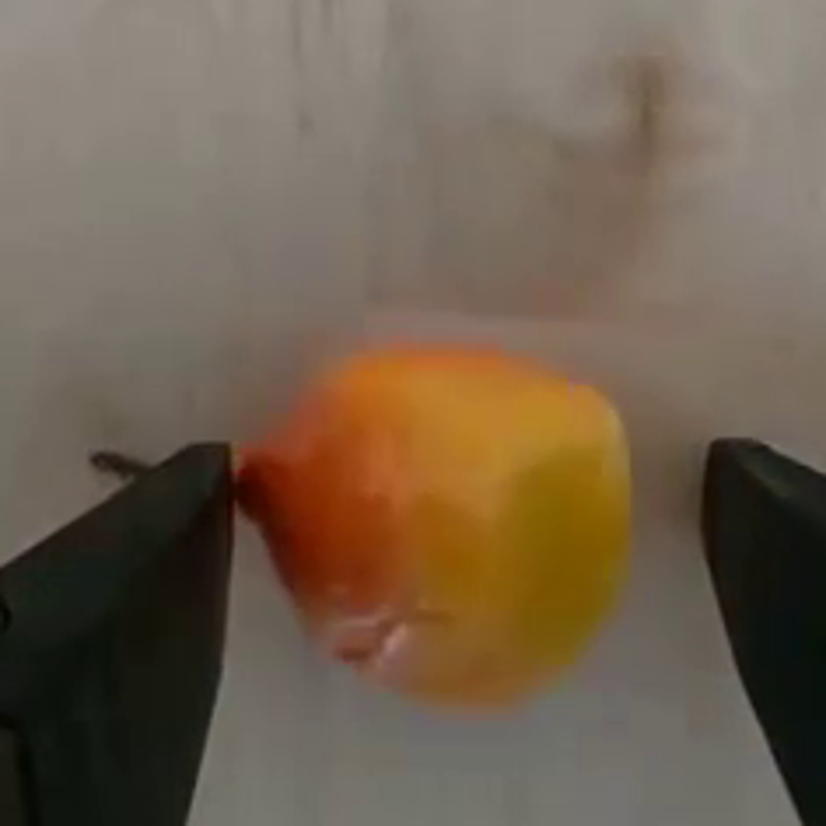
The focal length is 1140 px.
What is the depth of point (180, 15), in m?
0.115
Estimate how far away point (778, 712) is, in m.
0.091
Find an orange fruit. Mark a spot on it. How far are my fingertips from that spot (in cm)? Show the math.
Where the fingertips would meet: at (465, 489), depth ≈ 10.9 cm
Orange fruit: at (439, 477), depth ≈ 9.7 cm
Forward = object depth − fingertip depth = 9.7 − 10.9 = -1.2 cm
Right of the fingertips ≈ -0.3 cm
Down from the fingertips ≈ -0.3 cm
Distance = √(forward² + right² + down²) = √((-1.2)² + (-0.3)² + (-0.3)²) = 1.3 cm
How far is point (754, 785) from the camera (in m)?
0.114
